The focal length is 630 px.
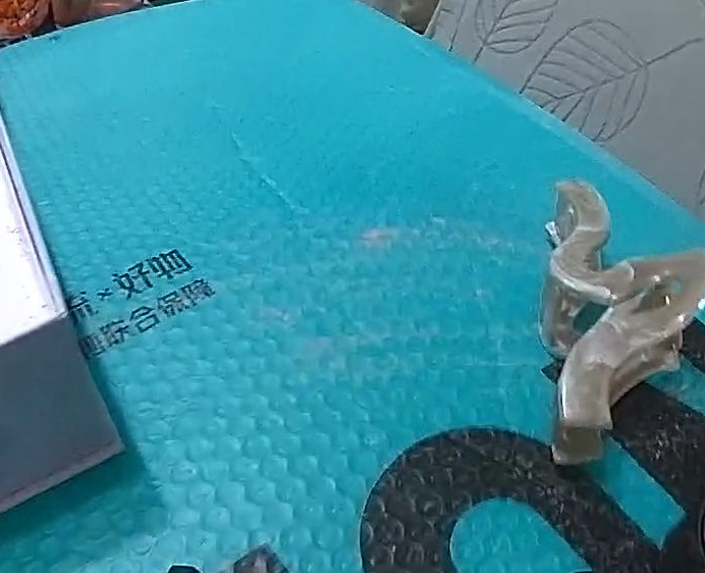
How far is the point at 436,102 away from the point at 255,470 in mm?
241

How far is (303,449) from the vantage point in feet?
0.592

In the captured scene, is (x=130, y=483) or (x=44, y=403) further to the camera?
(x=130, y=483)

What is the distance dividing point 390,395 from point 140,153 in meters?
0.178

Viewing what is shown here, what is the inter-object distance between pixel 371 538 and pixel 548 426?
7.2 centimetres

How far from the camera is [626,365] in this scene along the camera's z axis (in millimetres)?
182

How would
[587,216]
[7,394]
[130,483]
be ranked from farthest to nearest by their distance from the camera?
1. [587,216]
2. [130,483]
3. [7,394]

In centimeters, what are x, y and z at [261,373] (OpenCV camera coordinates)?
(-2.9, 2.8, 19.9)

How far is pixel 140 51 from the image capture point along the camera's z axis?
362mm

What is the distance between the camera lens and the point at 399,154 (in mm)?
301

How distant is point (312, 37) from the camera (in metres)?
0.386

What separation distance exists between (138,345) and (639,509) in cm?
17.4

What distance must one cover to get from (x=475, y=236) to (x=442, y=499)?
12.5 centimetres

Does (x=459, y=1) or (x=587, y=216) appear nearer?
(x=587, y=216)

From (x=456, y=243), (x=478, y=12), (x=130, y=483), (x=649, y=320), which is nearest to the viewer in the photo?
(x=130, y=483)

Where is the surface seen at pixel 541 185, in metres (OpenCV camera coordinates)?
(0.090, -0.052, 0.293)

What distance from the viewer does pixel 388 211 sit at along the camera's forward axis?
10.55 inches

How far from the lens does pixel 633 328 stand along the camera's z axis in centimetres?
18.6

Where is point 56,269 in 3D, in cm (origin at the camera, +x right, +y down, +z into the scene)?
(-11.7, -1.1, 22.9)

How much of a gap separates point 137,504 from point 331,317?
9.4 centimetres

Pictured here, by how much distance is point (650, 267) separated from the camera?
20.5cm

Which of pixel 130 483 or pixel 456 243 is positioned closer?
pixel 130 483

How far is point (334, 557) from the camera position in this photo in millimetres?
156
